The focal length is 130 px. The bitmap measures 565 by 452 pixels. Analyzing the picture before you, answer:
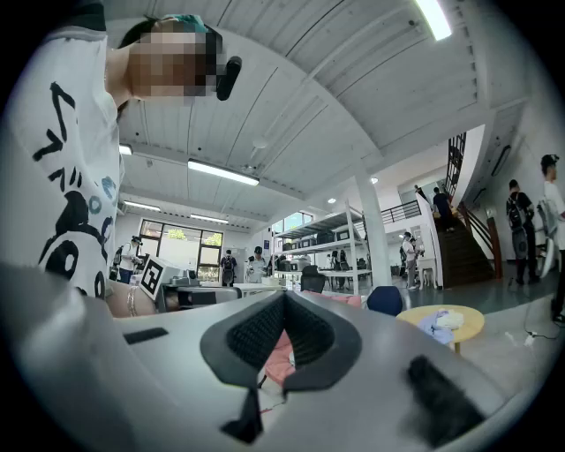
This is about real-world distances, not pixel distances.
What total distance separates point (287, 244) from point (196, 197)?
2.815 metres

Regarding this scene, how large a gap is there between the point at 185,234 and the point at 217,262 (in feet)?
5.815

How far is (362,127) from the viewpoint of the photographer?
58.31 inches

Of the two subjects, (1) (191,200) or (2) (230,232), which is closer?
(1) (191,200)

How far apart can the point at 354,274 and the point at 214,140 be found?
270.3 cm

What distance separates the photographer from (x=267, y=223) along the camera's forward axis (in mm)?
4822

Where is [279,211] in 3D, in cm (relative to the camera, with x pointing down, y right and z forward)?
(-46.7, -17.2, 417.5)

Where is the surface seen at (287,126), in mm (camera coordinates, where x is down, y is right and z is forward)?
(-1359, 34, 1569)

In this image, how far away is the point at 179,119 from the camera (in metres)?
1.232

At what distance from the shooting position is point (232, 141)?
1.765 metres

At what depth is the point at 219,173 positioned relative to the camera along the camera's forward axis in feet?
6.245

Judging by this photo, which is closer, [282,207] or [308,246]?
[308,246]

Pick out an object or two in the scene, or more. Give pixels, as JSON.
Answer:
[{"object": "table", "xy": [470, 323]}]

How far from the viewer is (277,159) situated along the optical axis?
218.9cm

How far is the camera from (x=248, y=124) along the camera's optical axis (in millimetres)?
1520

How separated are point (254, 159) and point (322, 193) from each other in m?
1.573

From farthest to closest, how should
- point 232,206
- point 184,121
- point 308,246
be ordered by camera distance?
point 232,206
point 308,246
point 184,121

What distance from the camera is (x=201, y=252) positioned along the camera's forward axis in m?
4.979
